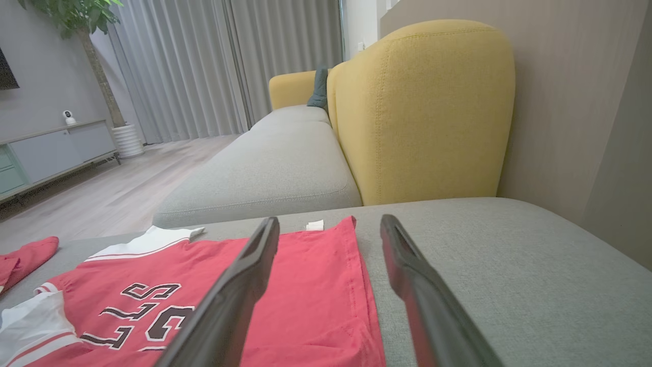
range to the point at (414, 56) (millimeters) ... 460
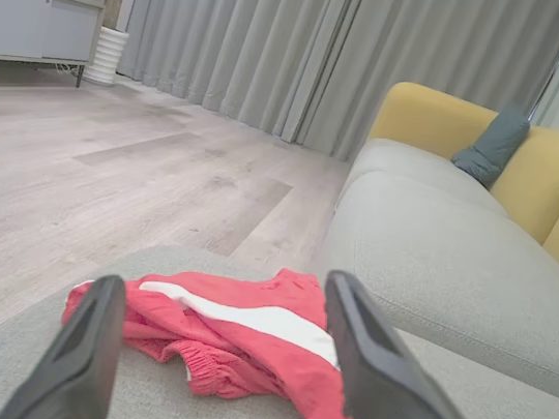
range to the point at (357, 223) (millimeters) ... 1077
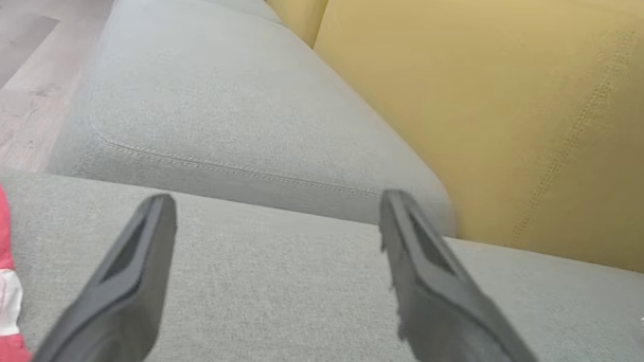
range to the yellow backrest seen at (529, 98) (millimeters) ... 753
